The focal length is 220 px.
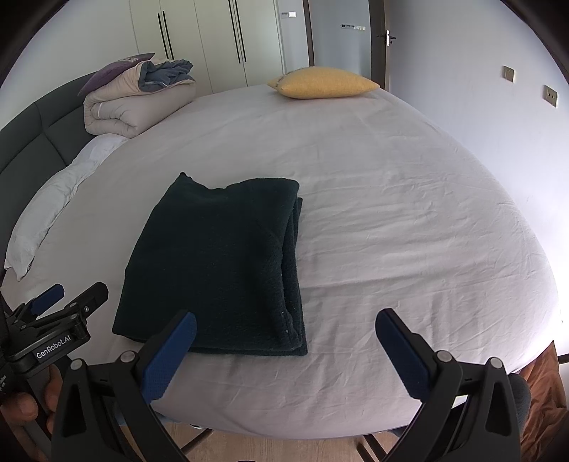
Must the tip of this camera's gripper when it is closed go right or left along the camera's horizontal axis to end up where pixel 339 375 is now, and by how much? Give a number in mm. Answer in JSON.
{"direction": "right", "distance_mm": 52}

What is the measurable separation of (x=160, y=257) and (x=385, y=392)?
0.299 metres

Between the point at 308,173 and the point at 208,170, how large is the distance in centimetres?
24.6

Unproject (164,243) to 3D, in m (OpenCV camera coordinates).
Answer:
(-0.162, -0.001, 0.265)

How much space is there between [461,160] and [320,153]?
412 mm

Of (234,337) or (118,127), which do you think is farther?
(118,127)

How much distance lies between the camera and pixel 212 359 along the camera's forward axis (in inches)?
7.82

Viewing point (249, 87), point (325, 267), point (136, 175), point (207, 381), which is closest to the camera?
point (207, 381)

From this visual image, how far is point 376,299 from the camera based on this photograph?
22.2cm

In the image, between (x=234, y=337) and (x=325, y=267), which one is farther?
(x=325, y=267)

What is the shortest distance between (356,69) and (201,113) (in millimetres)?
3161

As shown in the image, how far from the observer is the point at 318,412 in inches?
6.12

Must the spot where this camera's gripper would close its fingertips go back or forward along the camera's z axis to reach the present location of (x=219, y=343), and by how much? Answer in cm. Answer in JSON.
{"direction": "forward", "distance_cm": 5.6}

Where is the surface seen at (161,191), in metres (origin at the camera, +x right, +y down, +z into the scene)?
(-0.299, -0.132, 0.467)

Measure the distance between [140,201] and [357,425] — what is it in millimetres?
600

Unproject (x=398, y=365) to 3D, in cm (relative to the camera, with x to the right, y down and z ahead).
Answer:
(5.4, 5.7, 8.1)

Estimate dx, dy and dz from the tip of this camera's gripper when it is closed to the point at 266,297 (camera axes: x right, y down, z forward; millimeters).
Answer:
(-18, 14, 75)

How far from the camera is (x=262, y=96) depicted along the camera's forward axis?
0.987 metres

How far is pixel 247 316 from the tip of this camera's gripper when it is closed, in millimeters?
84

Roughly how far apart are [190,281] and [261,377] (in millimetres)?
129

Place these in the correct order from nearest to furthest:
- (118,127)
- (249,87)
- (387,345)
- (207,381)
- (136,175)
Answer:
(387,345) → (207,381) → (136,175) → (118,127) → (249,87)

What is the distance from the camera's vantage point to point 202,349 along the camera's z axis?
0.202 metres

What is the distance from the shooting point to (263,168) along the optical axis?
0.458m

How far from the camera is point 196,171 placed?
19.42 inches

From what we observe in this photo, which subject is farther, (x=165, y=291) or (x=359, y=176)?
(x=359, y=176)

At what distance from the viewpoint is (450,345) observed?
0.166 meters

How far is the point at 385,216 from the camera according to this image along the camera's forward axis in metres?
0.310
